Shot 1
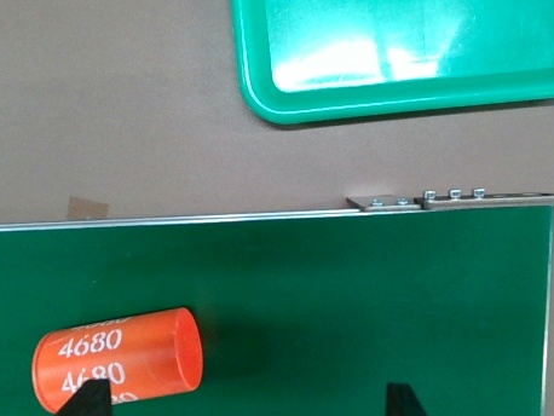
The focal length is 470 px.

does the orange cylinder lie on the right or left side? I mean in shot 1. left
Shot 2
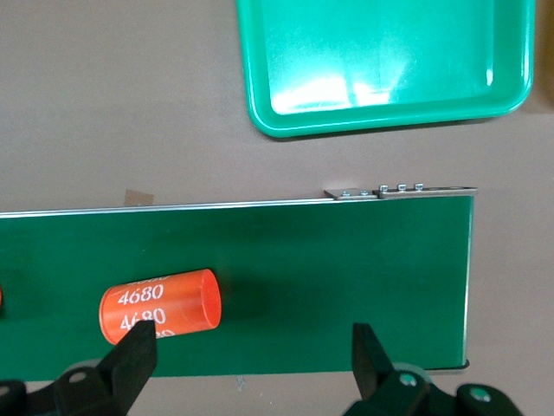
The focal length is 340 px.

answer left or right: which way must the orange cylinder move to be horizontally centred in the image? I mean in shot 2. right
